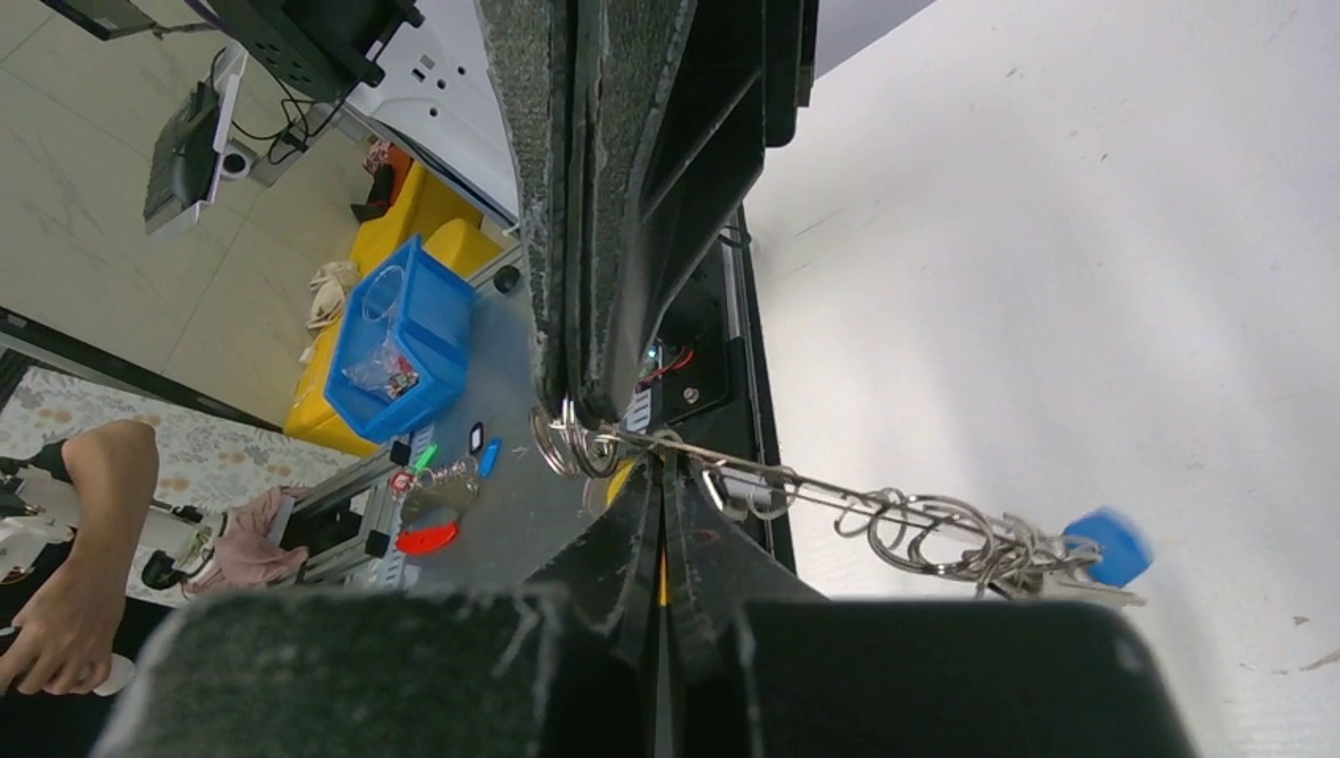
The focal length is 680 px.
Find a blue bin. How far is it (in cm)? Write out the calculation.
Pixel: (411, 299)
Edges: (336, 411), (465, 283)
Apparent size = √((465 - 336)² + (411 - 283)²) = 182 px
Actual size ≈ 24.5 cm
Depth = focal length · actual size / apparent size = 680 · 24.5 / 182 = 91.5 cm
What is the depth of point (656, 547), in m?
0.098
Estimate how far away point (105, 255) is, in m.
2.314
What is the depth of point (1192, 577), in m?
0.320
